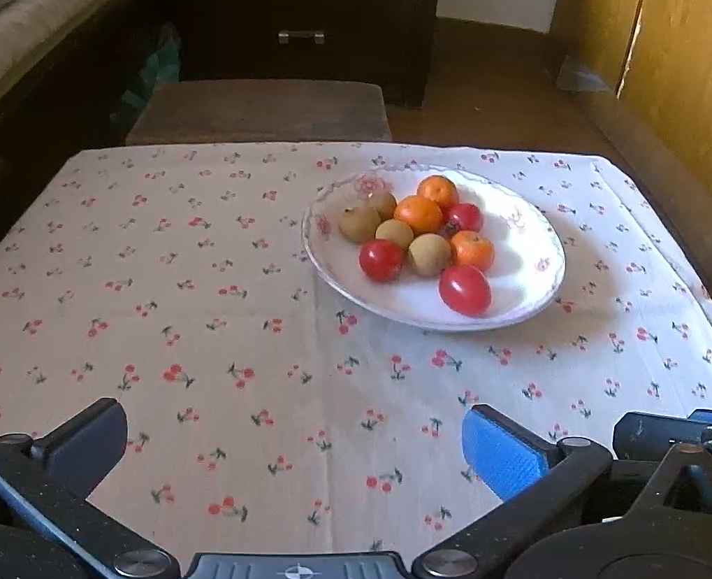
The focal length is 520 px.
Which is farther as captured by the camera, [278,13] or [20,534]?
[278,13]

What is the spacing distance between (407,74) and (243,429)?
98.6 cm

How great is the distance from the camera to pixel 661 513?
0.068 meters

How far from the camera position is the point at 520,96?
49.81 inches

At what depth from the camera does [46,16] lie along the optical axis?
1.480 ft

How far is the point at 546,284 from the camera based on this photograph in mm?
334

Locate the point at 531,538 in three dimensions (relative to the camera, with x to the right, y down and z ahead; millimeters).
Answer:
(27, 36, 68)

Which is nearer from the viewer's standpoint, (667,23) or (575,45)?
(667,23)

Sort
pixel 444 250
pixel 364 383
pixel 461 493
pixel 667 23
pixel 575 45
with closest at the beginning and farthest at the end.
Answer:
pixel 461 493
pixel 364 383
pixel 444 250
pixel 667 23
pixel 575 45

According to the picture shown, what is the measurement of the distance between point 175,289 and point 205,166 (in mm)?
171

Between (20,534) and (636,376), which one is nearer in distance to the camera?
(20,534)

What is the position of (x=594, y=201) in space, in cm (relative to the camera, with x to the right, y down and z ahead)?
(23.2, -8.4, 46.4)

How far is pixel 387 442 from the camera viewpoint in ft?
0.901

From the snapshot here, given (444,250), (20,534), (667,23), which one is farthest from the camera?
(667,23)

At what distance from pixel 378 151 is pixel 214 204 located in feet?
0.548

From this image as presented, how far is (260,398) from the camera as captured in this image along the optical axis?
0.943ft

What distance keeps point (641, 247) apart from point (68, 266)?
47.3 cm

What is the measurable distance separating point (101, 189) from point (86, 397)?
0.235 meters

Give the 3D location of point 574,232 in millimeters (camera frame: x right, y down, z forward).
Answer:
(191, -49, 428)

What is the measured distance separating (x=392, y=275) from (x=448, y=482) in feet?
0.476

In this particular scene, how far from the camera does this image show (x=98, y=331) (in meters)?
0.305

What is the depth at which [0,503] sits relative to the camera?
72mm

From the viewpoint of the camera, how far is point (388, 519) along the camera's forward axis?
241 mm
